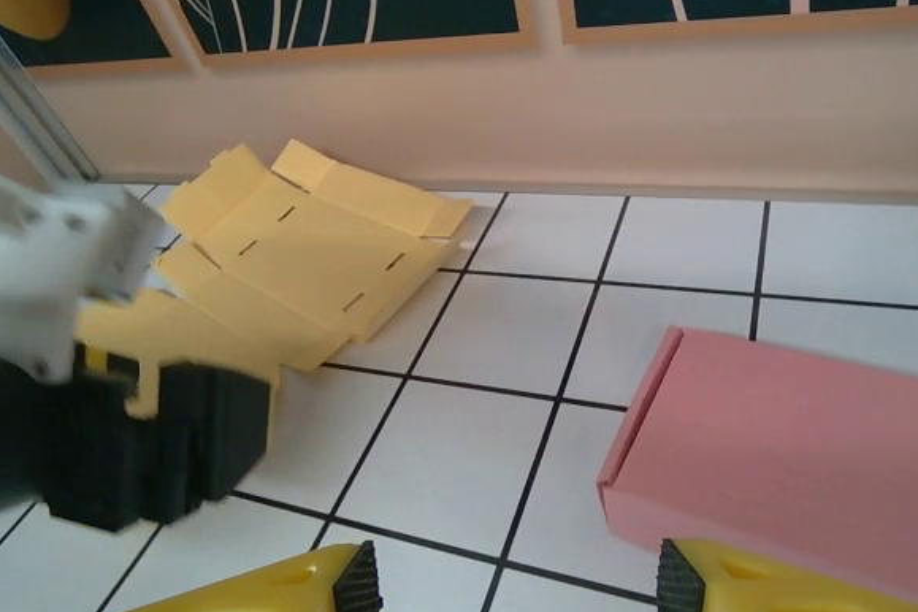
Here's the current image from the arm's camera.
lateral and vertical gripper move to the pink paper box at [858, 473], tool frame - right 0.140 meters and down 0.086 meters
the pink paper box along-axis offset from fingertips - 0.133 meters
